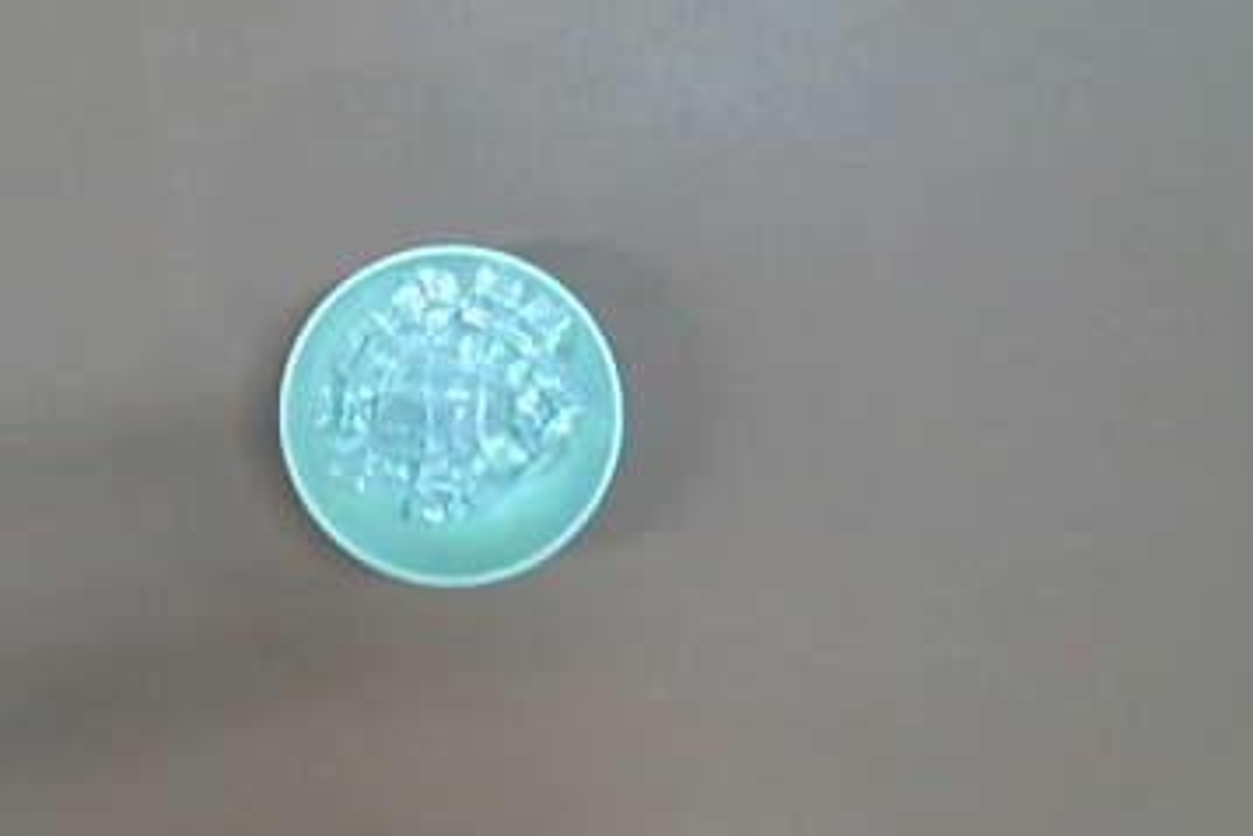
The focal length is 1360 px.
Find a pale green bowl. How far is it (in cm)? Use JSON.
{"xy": [523, 529], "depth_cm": 56.1}
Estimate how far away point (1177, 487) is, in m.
0.584
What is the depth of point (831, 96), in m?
0.554
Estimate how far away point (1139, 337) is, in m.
0.571
